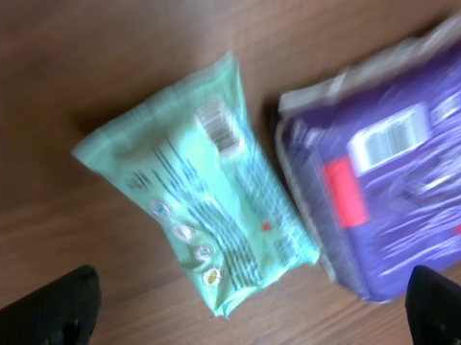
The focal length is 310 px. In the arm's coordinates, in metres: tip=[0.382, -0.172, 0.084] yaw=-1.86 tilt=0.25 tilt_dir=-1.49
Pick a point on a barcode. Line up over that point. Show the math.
Barcode: pixel (395, 135)
Where the gripper would land: (215, 194)
Gap right in the image ≈ 0.074 m
Gap up in the image ≈ 0.034 m
Image right, in the arm's axes = (cos(yaw), sin(yaw)) = (cos(-1.86), sin(-1.86)) = (-0.285, -0.958)
Image up, in the arm's axes = (-sin(yaw), cos(yaw)) = (0.958, -0.285)
Move = gap right · image right + gap up · image up = 0.074 · (-0.285, -0.958) + 0.034 · (0.958, -0.285) = (0.011, -0.081) m
Goal = tip + move = (0.382, -0.172) + (0.011, -0.081) = (0.393, -0.253) m
Distance to move = √(0.011² + (-0.081)²) = 0.082 m
Lined up already (within 0.02 m)? 0.082 ≥ 0.02, so no
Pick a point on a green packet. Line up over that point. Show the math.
Green packet: pixel (177, 153)
Where the gripper would land: (215, 194)
Gap right in the image ≈ -0.018 m
Gap up in the image ≈ 0.022 m
Image right, in the arm's axes = (cos(yaw), sin(yaw)) = (cos(-1.86), sin(-1.86)) = (-0.285, -0.958)
Image up, in the arm's axes = (-sin(yaw), cos(yaw)) = (0.958, -0.285)
Move = gap right · image right + gap up · image up = -0.018 · (-0.285, -0.958) + 0.022 · (0.958, -0.285) = (0.026, 0.011) m
Goal = tip + move = (0.382, -0.172) + (0.026, 0.011) = (0.408, -0.161) m
Distance to move = √(0.026² + 0.011²) = 0.028 m
Lined up already (within 0.02 m)? 0.028 ≥ 0.02, so no
